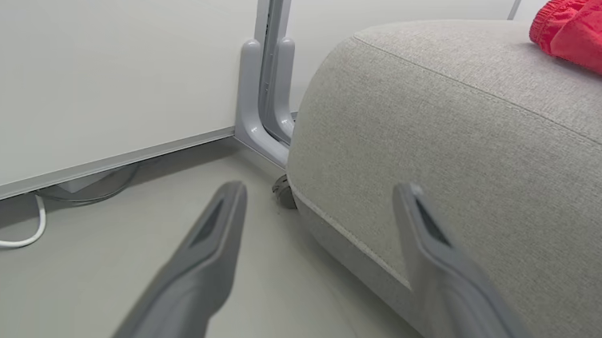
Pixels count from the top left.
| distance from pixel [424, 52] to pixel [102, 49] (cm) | 39.7 |
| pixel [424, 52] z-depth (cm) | 38.6 |
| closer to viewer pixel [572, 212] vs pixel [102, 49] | pixel [572, 212] |
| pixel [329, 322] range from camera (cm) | 50.2 |
